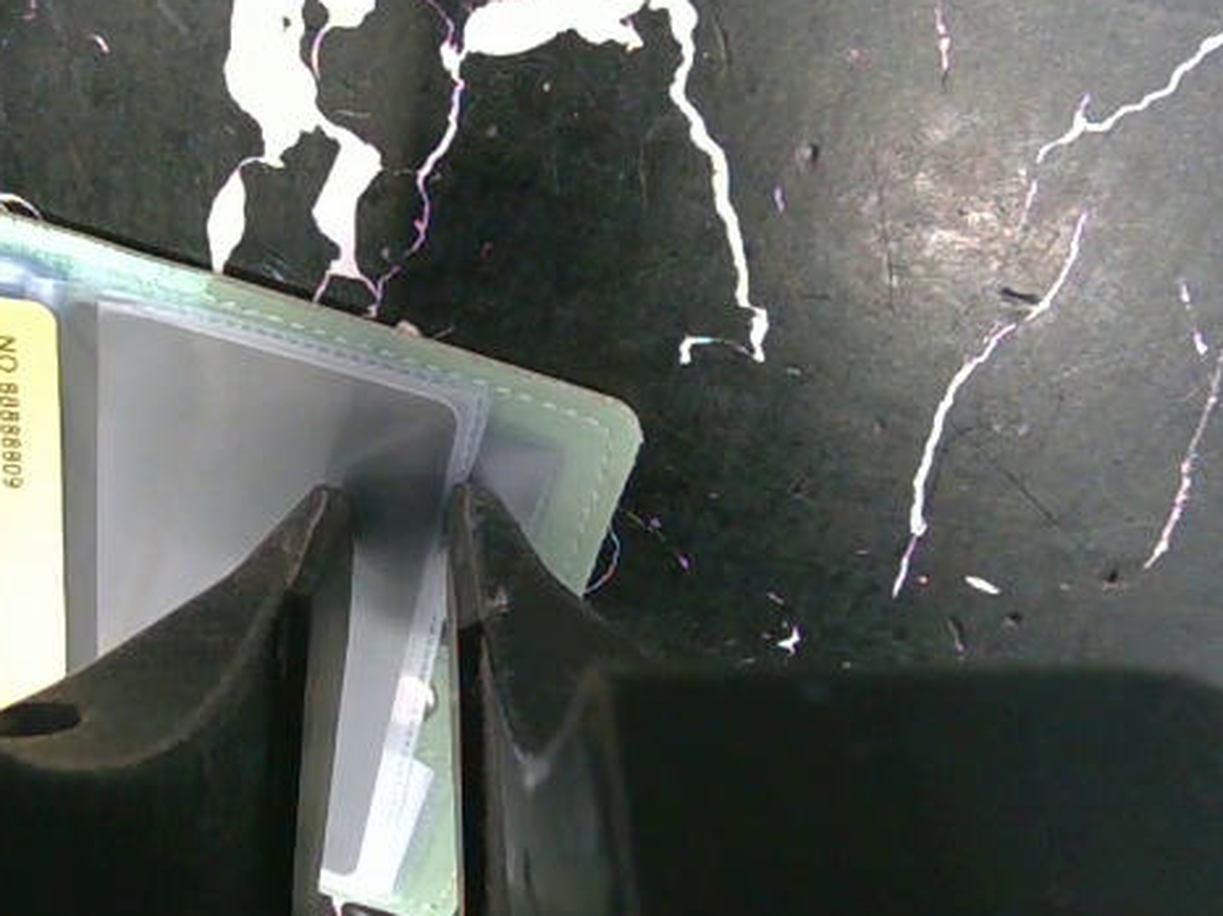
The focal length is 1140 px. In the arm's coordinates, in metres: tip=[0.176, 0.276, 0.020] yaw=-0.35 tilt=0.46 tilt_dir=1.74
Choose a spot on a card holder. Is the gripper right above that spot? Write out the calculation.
Card holder: at (245, 397)
Where the gripper would land: (400, 497)
Offset right in the picture ≈ -0.021 m
Offset up in the picture ≈ 0.013 m
Picture right, in the arm's axes = (cos(yaw), sin(yaw)) = (cos(-0.35), sin(-0.35)) = (0.939, -0.343)
Picture up, in the arm's axes = (-sin(yaw), cos(yaw)) = (0.343, 0.939)
Move = offset right × picture right + offset up × picture up = -0.021 × (0.939, -0.343) + 0.013 × (0.343, 0.939) = (-0.015, 0.019) m
New position = tip + move = (0.176, 0.276) + (-0.015, 0.019) = (0.161, 0.295) m
Distance to move = √((-0.015)² + 0.019²) = 0.024 m
Lined up (within 0.02 m)? 0.024 ≥ 0.02, so no
